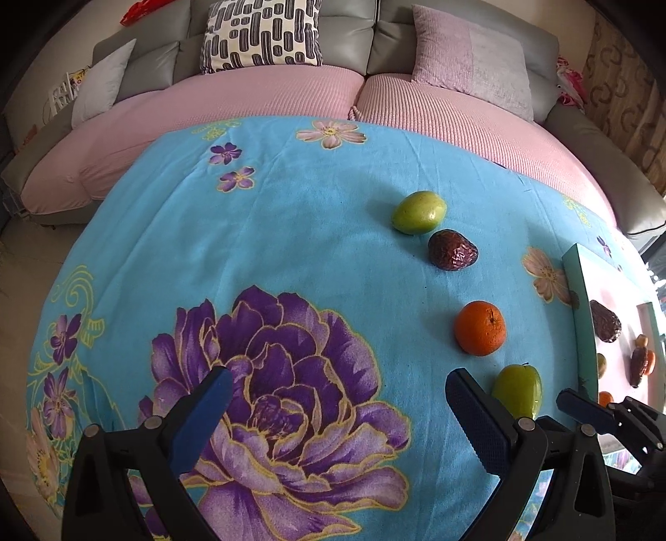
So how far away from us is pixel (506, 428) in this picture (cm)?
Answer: That's 6 centimeters.
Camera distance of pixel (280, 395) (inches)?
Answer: It's 6 inches away.
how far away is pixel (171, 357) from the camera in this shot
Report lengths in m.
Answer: Its depth is about 0.14 meters.
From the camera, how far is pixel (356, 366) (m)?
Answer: Roughly 0.15 meters from the viewpoint.
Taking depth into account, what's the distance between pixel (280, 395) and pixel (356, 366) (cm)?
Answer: They're about 5 centimeters apart.
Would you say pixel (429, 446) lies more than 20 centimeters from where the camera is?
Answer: no
